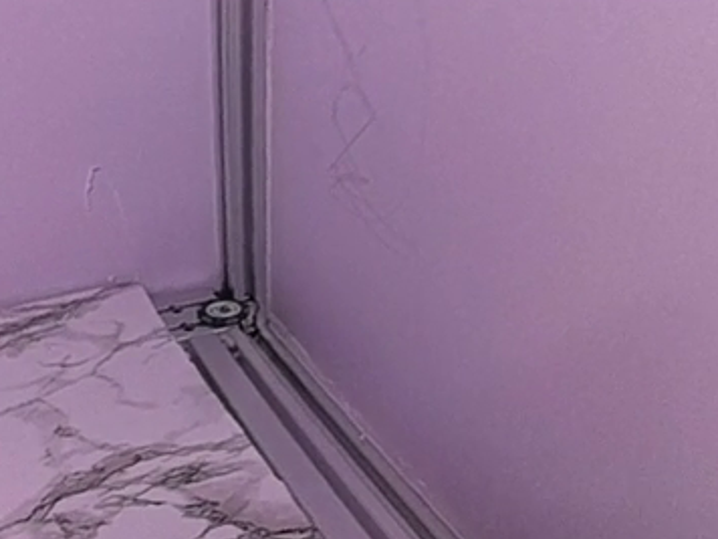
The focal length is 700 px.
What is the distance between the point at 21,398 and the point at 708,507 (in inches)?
14.16

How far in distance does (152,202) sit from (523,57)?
327 mm

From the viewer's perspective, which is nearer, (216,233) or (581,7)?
(581,7)

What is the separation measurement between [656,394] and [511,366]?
0.261 ft

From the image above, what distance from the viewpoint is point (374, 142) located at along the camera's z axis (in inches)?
14.68

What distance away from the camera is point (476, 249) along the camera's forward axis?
31.2 cm

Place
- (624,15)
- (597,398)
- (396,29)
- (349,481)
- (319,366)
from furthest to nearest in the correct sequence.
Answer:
(319,366)
(349,481)
(396,29)
(597,398)
(624,15)

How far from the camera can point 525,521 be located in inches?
12.15

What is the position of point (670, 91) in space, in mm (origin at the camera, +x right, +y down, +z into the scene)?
(103, -58, 209)

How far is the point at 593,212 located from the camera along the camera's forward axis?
0.821ft

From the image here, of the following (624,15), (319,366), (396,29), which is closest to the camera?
(624,15)

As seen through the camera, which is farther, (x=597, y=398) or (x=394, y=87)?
(x=394, y=87)

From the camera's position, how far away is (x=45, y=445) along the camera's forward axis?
0.339 meters

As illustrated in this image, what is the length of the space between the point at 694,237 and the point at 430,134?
14.9 cm

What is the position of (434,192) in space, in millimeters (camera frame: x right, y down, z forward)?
(37, -37, 334)

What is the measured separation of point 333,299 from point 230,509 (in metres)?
0.169

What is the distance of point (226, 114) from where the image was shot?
48.9 cm

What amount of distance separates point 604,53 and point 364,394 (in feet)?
0.871

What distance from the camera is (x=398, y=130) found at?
35.2 cm

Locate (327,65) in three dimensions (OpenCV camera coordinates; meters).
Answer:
(-0.018, -0.121, 0.401)

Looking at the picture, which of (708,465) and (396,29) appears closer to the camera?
(708,465)

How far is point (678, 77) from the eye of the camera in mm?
205

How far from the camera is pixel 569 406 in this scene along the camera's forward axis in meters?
0.276
